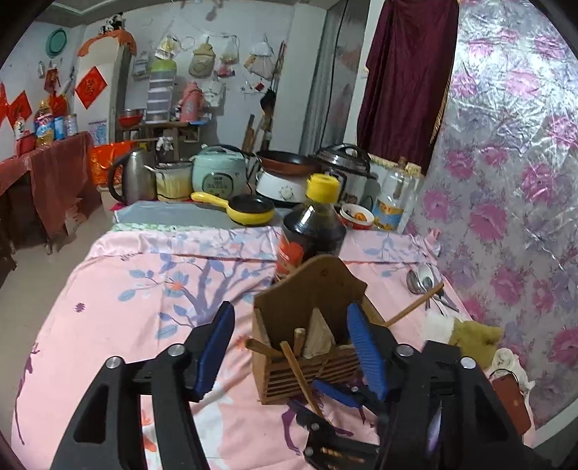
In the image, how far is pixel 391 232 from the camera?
0.770m

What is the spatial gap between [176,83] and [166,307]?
7.497 feet

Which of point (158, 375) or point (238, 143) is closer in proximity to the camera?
point (158, 375)

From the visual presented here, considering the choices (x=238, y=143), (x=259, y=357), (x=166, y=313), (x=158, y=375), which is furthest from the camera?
(x=238, y=143)

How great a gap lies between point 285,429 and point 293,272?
0.211 m

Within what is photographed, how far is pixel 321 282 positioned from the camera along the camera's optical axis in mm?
245

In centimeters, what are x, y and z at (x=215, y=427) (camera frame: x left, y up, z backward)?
(9.4, -23.9, -20.1)

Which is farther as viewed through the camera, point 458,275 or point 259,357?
point 458,275

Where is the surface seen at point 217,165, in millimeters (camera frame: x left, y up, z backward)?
(257, 254, -774)

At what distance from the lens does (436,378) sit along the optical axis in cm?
6.2

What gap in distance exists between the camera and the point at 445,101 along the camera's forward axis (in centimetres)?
51.8

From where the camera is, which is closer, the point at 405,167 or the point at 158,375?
the point at 158,375

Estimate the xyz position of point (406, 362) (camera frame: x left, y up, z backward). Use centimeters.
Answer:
(-4.5, -4.8, -7.0)

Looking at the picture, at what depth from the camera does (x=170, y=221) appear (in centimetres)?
62.9

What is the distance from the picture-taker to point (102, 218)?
1.496 metres

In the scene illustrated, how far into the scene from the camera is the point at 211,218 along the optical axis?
2.228 feet

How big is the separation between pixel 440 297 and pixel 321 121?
200.9 centimetres

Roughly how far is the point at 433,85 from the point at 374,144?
0.455 meters

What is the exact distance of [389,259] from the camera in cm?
62.2

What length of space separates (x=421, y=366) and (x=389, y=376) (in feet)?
0.044

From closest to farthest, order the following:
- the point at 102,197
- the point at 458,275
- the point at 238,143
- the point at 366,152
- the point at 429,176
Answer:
the point at 458,275 → the point at 429,176 → the point at 366,152 → the point at 102,197 → the point at 238,143

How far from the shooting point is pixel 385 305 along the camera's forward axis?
0.452m

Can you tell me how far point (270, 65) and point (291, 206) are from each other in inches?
73.40
